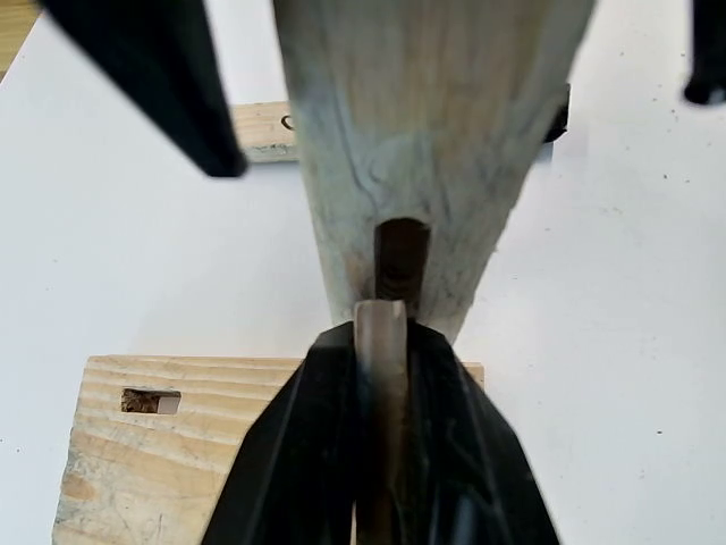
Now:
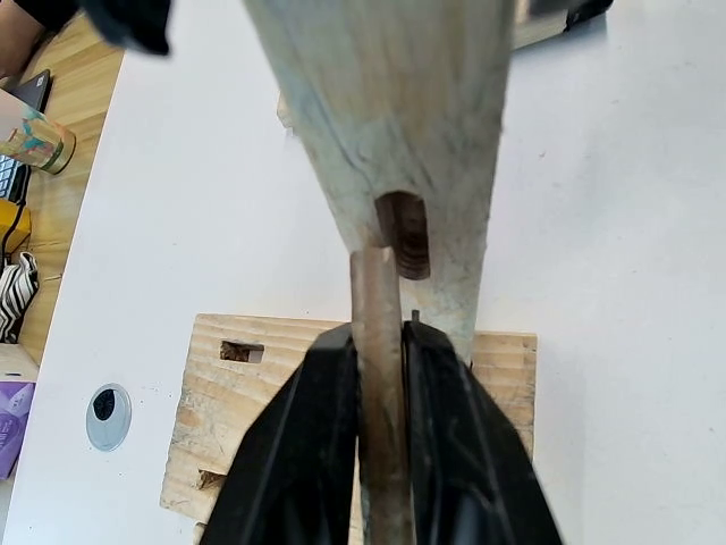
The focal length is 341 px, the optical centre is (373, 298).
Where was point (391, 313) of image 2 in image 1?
moved
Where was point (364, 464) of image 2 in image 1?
on the gripper
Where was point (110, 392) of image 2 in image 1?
out of view
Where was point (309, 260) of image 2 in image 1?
[232, 329]
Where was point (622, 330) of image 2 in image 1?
hidden
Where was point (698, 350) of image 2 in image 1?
[588, 496]
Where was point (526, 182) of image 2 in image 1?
hidden
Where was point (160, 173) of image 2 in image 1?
[76, 185]
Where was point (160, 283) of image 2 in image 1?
[52, 317]
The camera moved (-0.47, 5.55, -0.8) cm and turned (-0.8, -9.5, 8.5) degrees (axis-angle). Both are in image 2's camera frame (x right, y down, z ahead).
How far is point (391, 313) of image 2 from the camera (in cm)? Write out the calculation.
Same point in image 1: it moved, so can't triangulate
Depth by eye ≈ 7.9 cm
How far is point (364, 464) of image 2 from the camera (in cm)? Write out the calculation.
Same point in image 1: it moves with the camera, so can't triangulate
Depth by eye ≈ 7.4 cm
